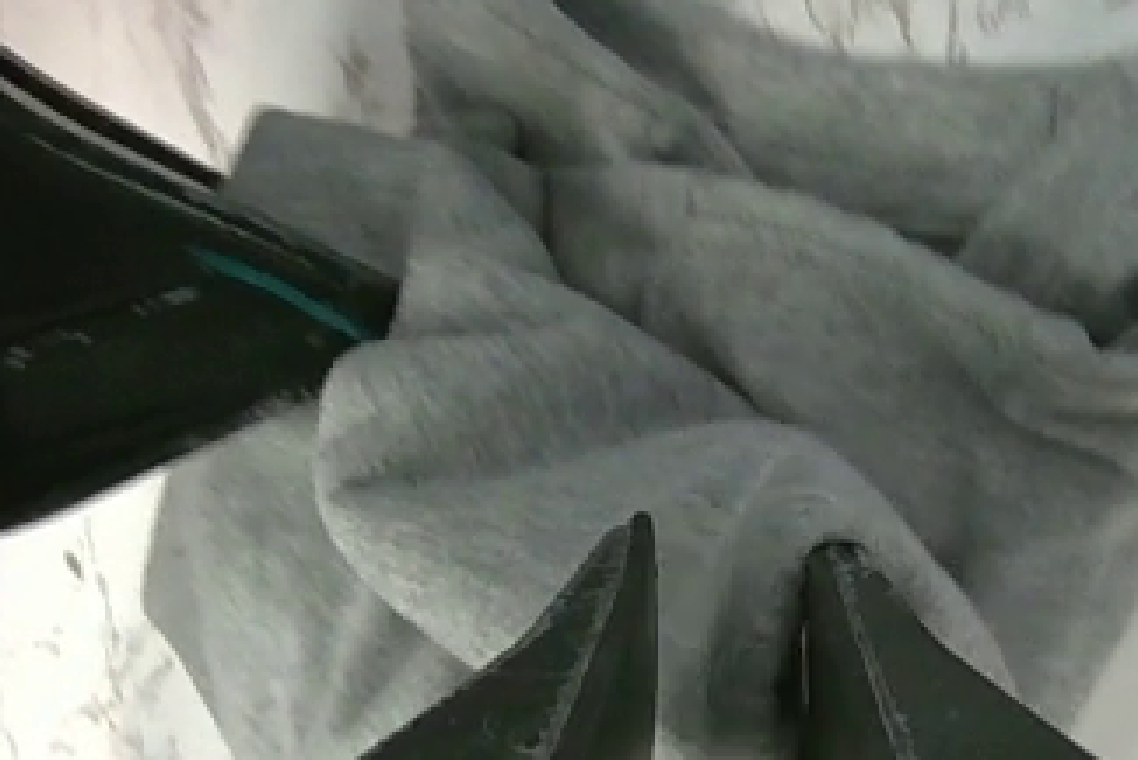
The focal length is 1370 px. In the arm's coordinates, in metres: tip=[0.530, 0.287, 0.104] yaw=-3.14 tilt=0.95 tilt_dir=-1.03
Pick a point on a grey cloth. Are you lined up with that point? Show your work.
Grey cloth: at (765, 295)
Going straight down, the gripper lands at: (766, 550)
Error right in the picture ≈ -0.041 m
Error up in the picture ≈ 0.025 m
Picture right, in the arm's axes = (cos(yaw), sin(yaw)) = (cos(-3.14), sin(-3.14)) = (-1.000, -0.002)
Picture up, in the arm's axes = (-sin(yaw), cos(yaw)) = (0.002, -1.000)
Move = error right × picture right + error up × picture up = -0.041 × (-1.000, -0.002) + 0.025 × (0.002, -1.000) = (0.041, -0.025) m
Target = tip + move = (0.530, 0.287) + (0.041, -0.025) = (0.571, 0.262) m
Distance to move = √(0.041² + (-0.025)²) = 0.048 m
Lined up (within 0.02 m)? 0.048 ≥ 0.02, so no
